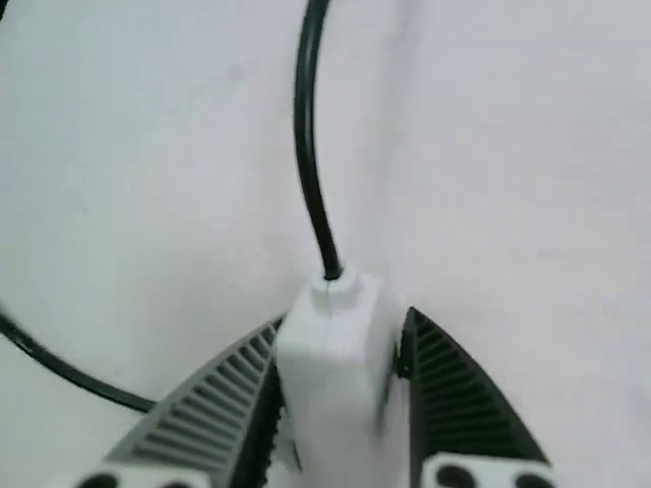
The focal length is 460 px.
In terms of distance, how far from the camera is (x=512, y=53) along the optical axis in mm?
119

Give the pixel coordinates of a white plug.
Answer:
[332,355]

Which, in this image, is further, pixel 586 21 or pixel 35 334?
pixel 35 334

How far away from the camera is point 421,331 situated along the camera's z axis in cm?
11.4

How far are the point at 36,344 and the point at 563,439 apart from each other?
183 mm

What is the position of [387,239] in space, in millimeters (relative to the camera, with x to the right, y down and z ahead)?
(20, 0, 132)

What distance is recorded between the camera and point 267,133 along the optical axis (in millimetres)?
143

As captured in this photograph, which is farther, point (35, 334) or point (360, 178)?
point (35, 334)

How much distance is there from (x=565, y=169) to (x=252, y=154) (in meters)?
0.088

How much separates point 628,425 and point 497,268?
0.049 meters

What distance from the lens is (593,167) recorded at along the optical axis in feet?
0.379

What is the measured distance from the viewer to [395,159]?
0.426ft

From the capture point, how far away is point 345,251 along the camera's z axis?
0.447ft

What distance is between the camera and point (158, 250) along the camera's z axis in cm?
15.9

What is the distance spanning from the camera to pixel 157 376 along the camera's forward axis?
0.534 ft

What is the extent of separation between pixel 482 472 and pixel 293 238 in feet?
0.280

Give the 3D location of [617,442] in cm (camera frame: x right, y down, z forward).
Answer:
(7.6, 5.1, 11.5)
